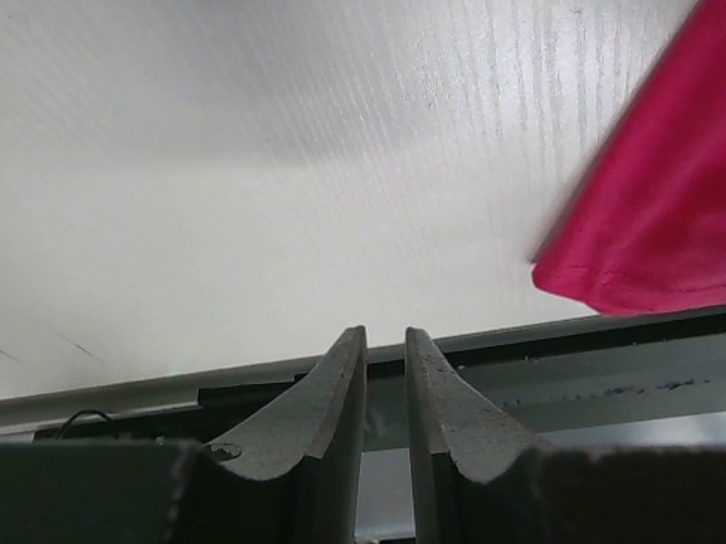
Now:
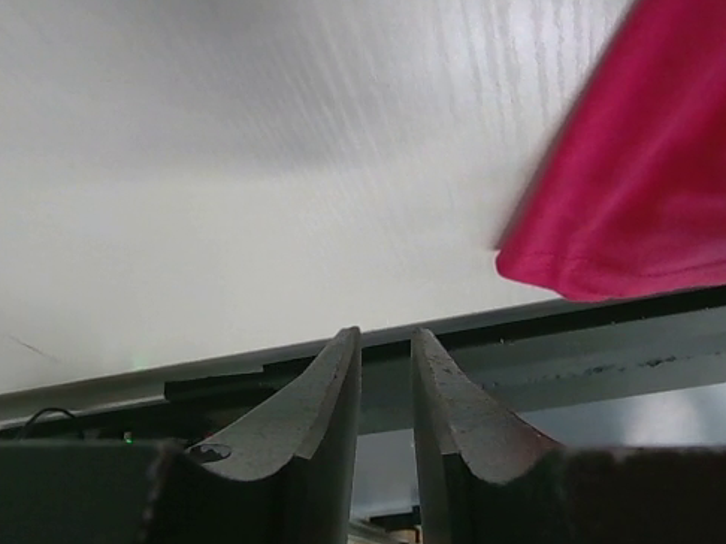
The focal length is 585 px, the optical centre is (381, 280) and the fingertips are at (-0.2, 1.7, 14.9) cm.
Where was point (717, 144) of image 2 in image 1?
out of view
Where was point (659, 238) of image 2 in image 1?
[690, 254]
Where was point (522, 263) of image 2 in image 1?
[558, 275]
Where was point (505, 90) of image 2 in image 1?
[548, 118]
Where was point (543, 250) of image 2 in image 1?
[578, 263]
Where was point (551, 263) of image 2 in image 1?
[586, 276]
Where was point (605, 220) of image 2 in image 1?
[640, 235]
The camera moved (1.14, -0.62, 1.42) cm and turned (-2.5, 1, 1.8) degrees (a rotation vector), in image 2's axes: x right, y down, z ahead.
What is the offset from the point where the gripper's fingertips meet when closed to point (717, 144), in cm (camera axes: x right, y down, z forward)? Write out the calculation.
Same point in image 1: out of view, so can't triangulate
Estimated depth ≈ 16.9 cm
Right of the camera ≈ 10.0 cm
Down from the camera ≈ -4.1 cm
From the fingertips = (right, down, depth) - fingertips = (10.0, -4.1, 16.9) - (-0.2, 1.7, 14.9) = (10.2, -5.8, 2.0) cm
Between the fingers? no
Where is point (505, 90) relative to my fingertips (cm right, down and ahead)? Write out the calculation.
Same point in image 1: (548, 118)
Lens distortion: small
With the camera's turn undone = (548, 118) rotated by (2.5, -1, -1.8) degrees = (534, 86)
Parallax in x = 534 - 505 = 29 px
Pixels from centre = 534 - 381 = 153 px
Depth = (focal length * move right - pixels from centre * move ahead) / parallax = (585 * 1.14 - 153 * 1.42) / 29 = (666.9 - 217.26) / 29 = 449.64 / 29 = 15.5 cm
Right of the camera = (x - centre x) * depth / focal length = (505 - 381) * 15.5 / 585 = 3.3 cm
Down from the camera = (y - centre y) * depth / focal length = (90 - 280) * 15.5 / 585 = -5.0 cm
From the fingertips = (right, down, depth) - fingertips = (3.3, -5.0, 15.5) - (-0.2, 1.7, 14.9) = (3.5, -6.7, 0.6) cm
Between the fingers? no
